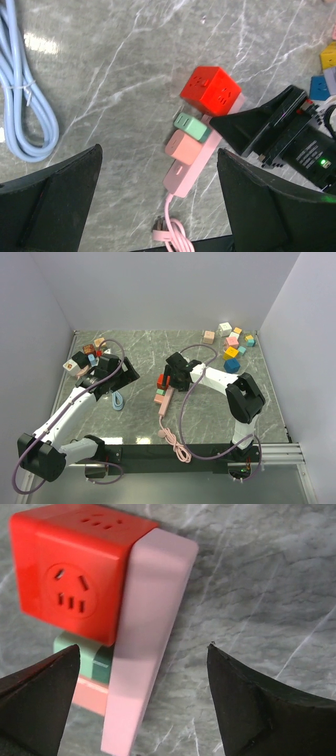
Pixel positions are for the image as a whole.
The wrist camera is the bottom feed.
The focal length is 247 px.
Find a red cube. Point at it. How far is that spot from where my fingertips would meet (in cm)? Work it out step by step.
Where the fingertips would meet: at (141, 652), depth: about 14.9 cm
Red cube: at (71, 591), depth: about 12.4 cm
Ahead = object depth - fingertip depth = 12.4 - 14.9 = -2.5 cm
Right of the fingertips: about -3.5 cm
Down from the fingertips: about -3.4 cm
Total distance = sqrt(ahead^2 + right^2 + down^2) = sqrt((-2.5)^2 + (-3.5)^2 + (-3.4)^2) = 5.5 cm
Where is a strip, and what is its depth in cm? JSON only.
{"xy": [146, 642], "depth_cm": 13.9}
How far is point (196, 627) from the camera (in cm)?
18.3
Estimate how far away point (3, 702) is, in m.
0.07
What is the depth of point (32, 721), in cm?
9.3
